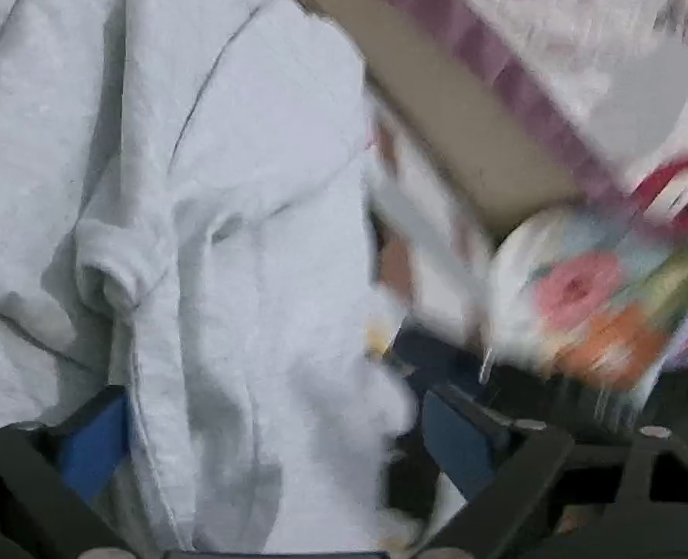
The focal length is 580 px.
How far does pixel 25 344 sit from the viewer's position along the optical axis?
0.152m

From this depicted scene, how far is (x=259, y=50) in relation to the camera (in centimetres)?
30.1

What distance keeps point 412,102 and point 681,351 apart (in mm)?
605

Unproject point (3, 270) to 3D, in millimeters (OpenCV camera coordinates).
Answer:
(-94, -2, 141)

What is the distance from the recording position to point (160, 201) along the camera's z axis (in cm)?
17.2

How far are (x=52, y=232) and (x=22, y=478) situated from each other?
0.107 meters

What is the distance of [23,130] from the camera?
15.9 centimetres

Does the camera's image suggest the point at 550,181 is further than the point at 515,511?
Yes

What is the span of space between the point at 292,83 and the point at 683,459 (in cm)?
29.0

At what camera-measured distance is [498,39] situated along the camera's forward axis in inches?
20.50

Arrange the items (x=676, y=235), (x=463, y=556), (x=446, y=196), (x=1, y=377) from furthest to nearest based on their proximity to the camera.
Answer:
1. (x=676, y=235)
2. (x=446, y=196)
3. (x=1, y=377)
4. (x=463, y=556)

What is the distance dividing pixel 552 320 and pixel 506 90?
0.448m

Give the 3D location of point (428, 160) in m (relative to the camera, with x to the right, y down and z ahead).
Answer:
(0.100, -0.136, 0.661)

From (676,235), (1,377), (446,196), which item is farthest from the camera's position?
(676,235)

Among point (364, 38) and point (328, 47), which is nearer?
point (328, 47)

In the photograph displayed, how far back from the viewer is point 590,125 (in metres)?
0.617

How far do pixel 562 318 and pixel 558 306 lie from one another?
0.087 ft

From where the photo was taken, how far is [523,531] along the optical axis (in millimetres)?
73

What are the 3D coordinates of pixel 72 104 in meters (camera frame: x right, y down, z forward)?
(-0.093, -0.061, 0.180)

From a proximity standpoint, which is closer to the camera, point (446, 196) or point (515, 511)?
point (515, 511)

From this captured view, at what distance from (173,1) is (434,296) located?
365 mm

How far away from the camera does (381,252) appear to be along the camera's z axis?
17.72 inches

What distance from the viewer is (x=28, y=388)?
0.149 metres
